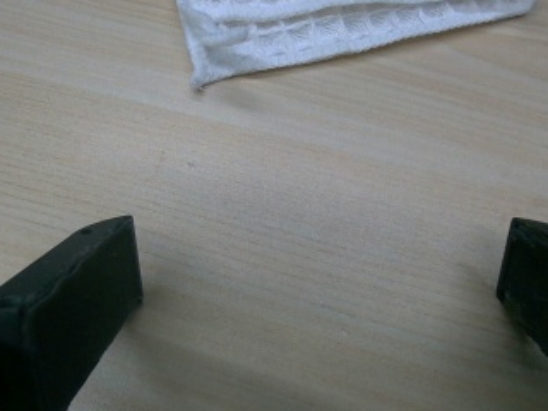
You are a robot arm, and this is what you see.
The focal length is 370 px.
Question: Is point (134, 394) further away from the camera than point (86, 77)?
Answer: nope

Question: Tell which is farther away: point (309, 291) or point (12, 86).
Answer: My answer is point (12, 86).

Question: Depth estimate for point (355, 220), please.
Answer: Maybe 4.1 in.

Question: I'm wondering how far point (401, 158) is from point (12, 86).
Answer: approx 5.3 in

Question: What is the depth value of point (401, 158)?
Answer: About 4.5 in.

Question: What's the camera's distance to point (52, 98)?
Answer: 5.1 in or so.

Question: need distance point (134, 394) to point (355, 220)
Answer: Just about 2.8 in.

